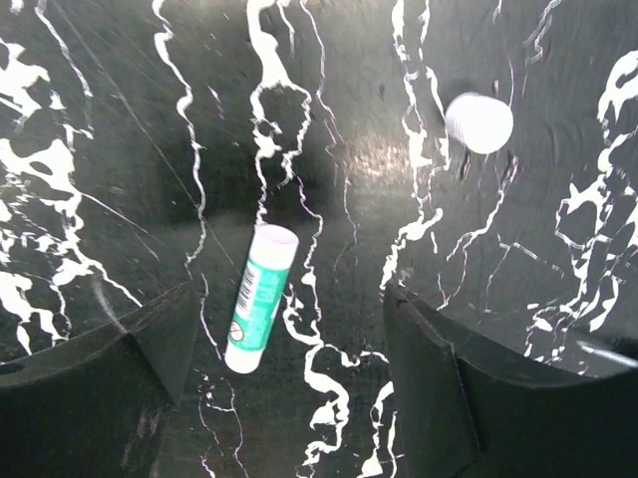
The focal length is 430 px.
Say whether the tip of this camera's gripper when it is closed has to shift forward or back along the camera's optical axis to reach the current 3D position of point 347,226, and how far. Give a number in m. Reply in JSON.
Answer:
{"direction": "forward", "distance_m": 0.055}

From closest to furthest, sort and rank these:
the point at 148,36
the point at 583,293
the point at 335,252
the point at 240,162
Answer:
the point at 148,36, the point at 240,162, the point at 335,252, the point at 583,293

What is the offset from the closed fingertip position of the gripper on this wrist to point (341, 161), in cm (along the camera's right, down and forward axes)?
(2.0, -5.3, 4.1)

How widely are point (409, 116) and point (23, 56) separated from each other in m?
0.15

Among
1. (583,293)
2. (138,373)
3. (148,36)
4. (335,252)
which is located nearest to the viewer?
(138,373)

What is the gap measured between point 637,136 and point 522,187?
0.183 feet

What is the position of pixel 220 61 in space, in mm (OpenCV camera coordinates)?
(-38, -69, 166)

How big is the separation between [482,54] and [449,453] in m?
0.16

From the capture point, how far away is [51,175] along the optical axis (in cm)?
17.8

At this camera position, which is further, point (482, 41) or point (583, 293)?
point (583, 293)

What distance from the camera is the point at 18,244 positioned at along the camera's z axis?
0.622 feet

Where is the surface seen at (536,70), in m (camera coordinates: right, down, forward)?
(0.091, -0.071, 0.182)

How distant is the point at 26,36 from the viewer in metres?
0.15

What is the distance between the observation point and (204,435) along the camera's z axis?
0.839ft

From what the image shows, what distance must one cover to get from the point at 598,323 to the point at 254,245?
203 millimetres

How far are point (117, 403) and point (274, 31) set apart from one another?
139mm

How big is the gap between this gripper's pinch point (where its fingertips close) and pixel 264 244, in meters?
0.05

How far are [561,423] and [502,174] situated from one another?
0.556 feet

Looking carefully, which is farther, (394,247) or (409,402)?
(394,247)

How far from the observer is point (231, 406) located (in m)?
0.25

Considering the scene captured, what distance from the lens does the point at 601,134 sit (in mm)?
198

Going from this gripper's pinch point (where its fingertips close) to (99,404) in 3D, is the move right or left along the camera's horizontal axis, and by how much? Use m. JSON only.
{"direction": "left", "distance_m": 0.029}

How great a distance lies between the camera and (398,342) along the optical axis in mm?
120

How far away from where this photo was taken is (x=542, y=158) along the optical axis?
20.0cm

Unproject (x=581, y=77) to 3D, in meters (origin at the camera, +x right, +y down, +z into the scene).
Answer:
(0.112, -0.069, 0.185)

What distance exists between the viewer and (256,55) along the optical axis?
0.17 metres

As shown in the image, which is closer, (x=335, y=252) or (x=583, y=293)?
(x=335, y=252)
